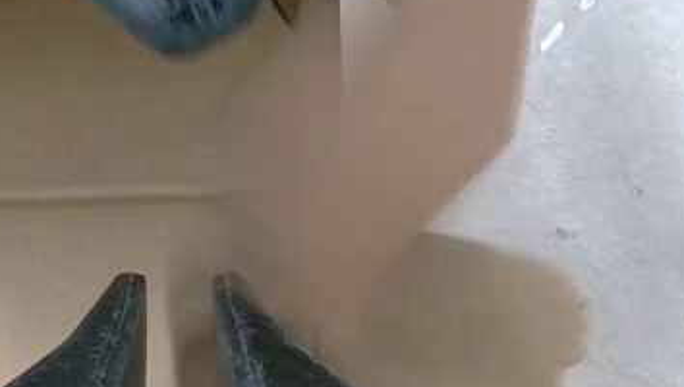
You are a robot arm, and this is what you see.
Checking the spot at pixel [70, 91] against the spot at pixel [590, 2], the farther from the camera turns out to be the spot at pixel [590, 2].
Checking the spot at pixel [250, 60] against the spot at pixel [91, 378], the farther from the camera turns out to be the spot at pixel [250, 60].
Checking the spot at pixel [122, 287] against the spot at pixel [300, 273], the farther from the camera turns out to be the spot at pixel [300, 273].
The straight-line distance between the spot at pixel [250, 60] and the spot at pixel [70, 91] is 1.8 inches.
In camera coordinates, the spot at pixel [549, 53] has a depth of 9.3 inches.
